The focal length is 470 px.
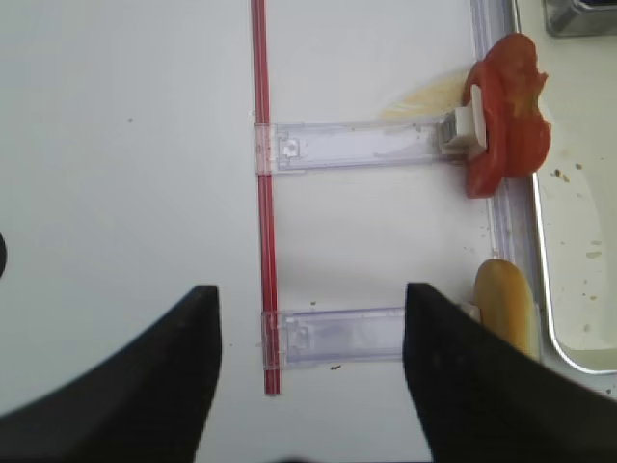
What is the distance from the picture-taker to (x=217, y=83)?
35.6cm

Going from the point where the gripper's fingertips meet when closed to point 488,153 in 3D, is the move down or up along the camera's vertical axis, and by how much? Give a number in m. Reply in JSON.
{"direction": "up", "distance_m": 0.062}

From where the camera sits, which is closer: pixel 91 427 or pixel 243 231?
pixel 91 427

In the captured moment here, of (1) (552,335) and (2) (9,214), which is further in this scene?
(2) (9,214)

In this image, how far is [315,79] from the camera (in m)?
0.353

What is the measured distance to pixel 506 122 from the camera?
0.298 m

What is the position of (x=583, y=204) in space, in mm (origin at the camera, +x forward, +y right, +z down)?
(334, 192, -3)

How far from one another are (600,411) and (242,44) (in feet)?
1.128

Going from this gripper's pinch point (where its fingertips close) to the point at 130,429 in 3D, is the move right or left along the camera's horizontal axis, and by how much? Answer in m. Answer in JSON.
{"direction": "left", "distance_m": 0.025}

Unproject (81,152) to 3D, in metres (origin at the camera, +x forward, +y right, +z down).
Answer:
(0.355, -0.170, -0.042)

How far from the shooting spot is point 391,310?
1.094 feet

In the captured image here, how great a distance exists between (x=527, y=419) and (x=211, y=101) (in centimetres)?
32.9

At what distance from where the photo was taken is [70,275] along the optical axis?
0.346m

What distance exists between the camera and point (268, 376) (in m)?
0.332

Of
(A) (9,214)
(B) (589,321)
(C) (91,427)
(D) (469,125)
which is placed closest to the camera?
(C) (91,427)

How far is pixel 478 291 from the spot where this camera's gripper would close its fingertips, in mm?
199

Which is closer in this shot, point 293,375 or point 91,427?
point 91,427

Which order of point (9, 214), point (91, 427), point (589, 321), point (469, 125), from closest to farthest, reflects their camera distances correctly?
1. point (91, 427)
2. point (469, 125)
3. point (589, 321)
4. point (9, 214)

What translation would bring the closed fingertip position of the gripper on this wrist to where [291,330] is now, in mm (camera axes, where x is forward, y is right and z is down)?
(214, -14, 58)

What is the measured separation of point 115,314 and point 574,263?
325 mm

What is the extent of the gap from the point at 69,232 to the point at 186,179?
93mm

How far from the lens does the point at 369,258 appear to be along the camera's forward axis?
1.107 ft

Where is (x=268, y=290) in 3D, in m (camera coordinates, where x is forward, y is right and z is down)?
(0.338, -0.030, 0.058)

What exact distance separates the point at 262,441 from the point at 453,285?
0.171 m

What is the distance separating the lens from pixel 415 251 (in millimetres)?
337

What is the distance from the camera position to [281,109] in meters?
0.352

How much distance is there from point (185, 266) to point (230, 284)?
3.5 centimetres
